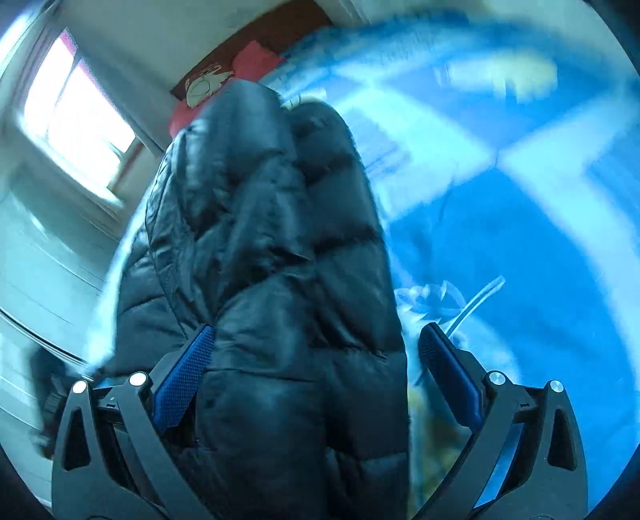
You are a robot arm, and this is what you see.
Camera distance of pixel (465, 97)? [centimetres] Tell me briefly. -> It's about 15.0 cm away.
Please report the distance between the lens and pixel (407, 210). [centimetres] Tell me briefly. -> About 13.6 cm from the camera.
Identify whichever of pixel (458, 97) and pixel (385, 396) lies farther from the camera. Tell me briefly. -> The farther one is pixel (458, 97).
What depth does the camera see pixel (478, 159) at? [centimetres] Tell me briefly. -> 12.0 cm or so.
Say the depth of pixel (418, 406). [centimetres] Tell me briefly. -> It's roughly 8.6 cm from the lens.
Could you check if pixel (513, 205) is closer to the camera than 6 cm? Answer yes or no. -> no
